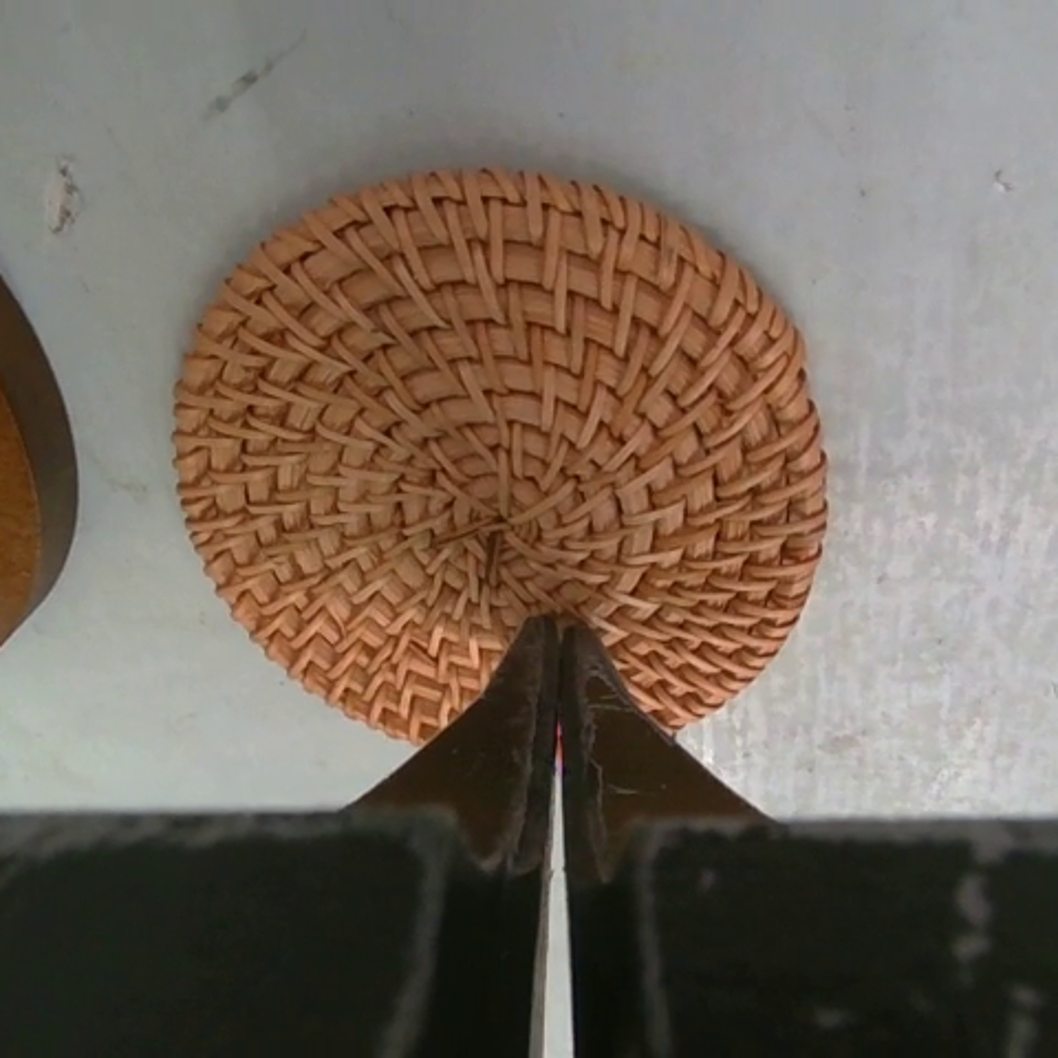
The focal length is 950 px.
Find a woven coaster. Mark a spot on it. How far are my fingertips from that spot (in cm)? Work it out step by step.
Where the fingertips would meet: at (560, 644), depth ≈ 14.9 cm
Woven coaster: at (501, 430), depth ≈ 13.3 cm
Forward = object depth - fingertip depth = 13.3 - 14.9 = -1.6 cm
Right of the fingertips ≈ -0.8 cm
Down from the fingertips ≈ -3.2 cm
Distance = √(forward² + right² + down²) = √((-1.6)² + (-0.8)² + (-3.2)²) = 3.7 cm
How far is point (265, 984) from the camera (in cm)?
3.1
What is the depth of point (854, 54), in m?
0.109
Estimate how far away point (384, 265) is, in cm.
12.4
